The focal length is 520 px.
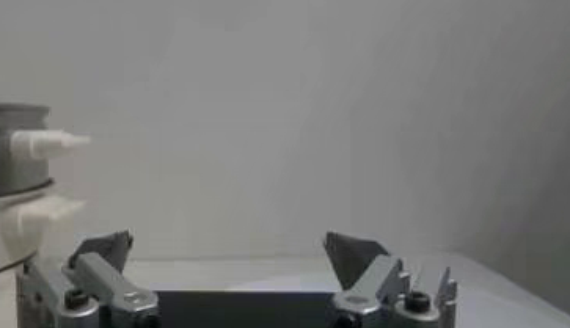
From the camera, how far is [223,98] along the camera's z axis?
0.758 metres

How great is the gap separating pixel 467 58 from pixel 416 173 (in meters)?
0.186

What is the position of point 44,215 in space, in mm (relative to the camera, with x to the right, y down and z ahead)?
(-195, 43, 397)

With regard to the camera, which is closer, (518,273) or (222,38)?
(222,38)

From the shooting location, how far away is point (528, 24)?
2.662 feet

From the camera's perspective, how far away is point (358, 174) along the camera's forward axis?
0.800m

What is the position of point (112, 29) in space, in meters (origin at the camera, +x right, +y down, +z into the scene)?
(-0.256, -0.200, 0.723)

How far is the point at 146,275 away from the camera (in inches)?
26.99

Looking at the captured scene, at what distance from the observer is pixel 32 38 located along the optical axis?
708 millimetres

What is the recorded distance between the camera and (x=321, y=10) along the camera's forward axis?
2.507 feet

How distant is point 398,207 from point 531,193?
0.202 m

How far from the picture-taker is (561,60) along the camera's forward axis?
0.825 metres

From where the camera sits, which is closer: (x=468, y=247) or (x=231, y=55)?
(x=231, y=55)

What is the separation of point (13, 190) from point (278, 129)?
0.443 metres

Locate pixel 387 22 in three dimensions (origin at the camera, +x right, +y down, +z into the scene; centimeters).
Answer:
(14.9, -21.1, 78.0)

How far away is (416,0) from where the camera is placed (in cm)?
78.3

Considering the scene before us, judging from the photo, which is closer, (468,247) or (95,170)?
(95,170)

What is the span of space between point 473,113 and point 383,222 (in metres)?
0.210

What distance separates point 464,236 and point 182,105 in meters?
0.465

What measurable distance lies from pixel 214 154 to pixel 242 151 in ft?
0.139

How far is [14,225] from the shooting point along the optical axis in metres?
0.390
